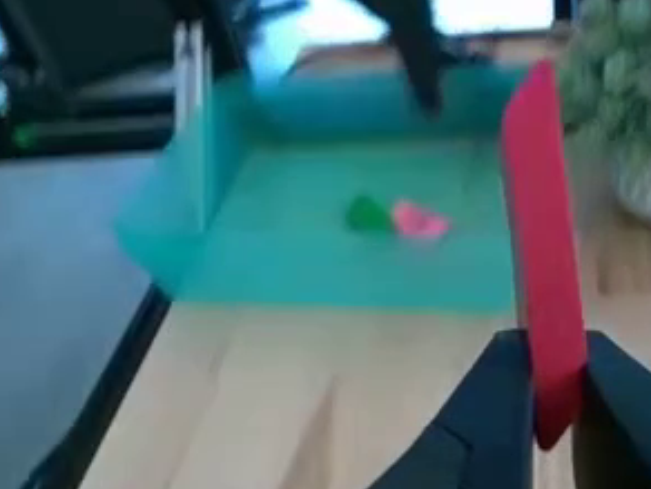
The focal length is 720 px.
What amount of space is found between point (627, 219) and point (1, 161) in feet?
1.760

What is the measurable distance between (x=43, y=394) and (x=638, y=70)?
5.385 feet

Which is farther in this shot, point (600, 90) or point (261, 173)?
point (261, 173)

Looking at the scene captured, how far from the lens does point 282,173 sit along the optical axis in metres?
0.575

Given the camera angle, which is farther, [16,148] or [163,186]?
[16,148]

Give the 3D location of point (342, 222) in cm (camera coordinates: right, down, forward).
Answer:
(1.4, -1.6, 51.2)

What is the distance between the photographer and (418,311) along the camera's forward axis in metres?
0.432

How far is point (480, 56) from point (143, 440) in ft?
1.093

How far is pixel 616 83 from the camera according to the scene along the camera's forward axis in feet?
1.231

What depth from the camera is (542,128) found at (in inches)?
3.74

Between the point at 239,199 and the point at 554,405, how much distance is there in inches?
19.18

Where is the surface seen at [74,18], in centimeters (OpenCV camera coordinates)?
(-80.7, -75.0, 263.0)

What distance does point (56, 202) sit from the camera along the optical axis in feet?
7.867

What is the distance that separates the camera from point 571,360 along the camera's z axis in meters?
0.088

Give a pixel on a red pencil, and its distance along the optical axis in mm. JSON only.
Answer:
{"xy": [538, 240], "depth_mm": 93}

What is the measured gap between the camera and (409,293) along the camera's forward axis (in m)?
0.423

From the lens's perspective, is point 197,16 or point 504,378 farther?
point 197,16

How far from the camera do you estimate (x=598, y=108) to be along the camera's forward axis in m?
0.392
